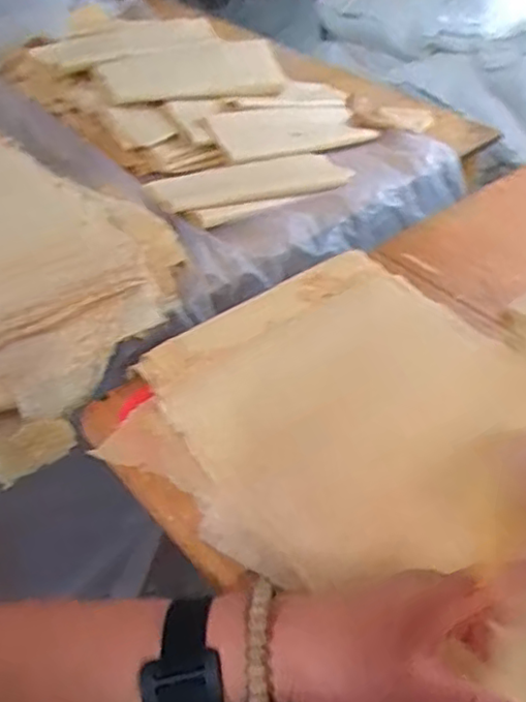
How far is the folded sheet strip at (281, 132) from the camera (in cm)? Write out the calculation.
Edge pixels: (219, 147), (375, 130)
True size: about 23.9 cm
Apparent size = sqrt((375 - 219)^2 + (147 - 130)^2) = 157 px
Focal length: about 650 px
Distance = focal length * true size / apparent size = 650 * 23.9 / 157 = 98.9 cm
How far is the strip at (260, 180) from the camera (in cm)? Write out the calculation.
Edge pixels: (152, 197), (347, 168)
True size: about 26.4 cm
Apparent size = sqrt((347 - 152)^2 + (197 - 168)^2) = 197 px
Distance = focal length * true size / apparent size = 650 * 26.4 / 197 = 87.1 cm
